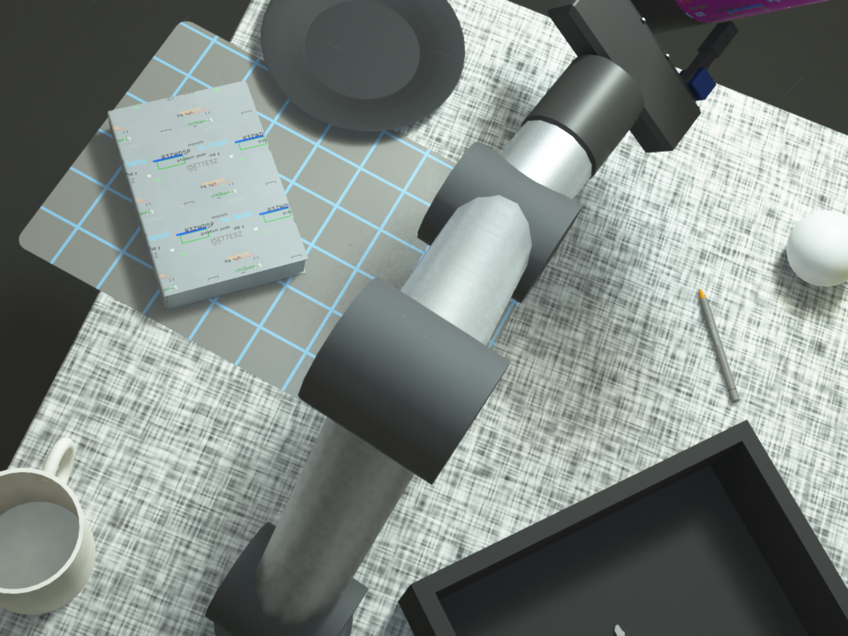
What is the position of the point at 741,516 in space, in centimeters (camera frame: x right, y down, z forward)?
(26.1, 16.3, 105.8)

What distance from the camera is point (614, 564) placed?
3.381ft

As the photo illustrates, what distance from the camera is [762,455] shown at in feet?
3.301

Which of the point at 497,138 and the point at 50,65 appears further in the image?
the point at 50,65

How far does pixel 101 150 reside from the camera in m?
1.103

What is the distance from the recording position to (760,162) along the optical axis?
1197mm

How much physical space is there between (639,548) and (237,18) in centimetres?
121.9

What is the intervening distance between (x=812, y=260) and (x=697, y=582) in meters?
0.296

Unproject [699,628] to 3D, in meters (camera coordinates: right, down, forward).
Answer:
(0.219, 0.246, 1.021)

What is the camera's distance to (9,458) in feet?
5.478

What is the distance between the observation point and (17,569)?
0.961 m

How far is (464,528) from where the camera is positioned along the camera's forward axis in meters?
1.027

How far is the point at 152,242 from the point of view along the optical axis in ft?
3.432

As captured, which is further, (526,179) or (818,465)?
(818,465)

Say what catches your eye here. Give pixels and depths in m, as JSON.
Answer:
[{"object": "book", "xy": [206, 194], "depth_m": 1.069}, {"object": "mug", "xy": [43, 536], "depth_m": 0.973}]

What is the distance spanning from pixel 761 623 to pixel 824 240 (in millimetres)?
327

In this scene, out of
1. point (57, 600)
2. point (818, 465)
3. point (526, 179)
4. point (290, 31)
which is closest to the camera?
point (526, 179)

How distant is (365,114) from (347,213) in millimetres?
94
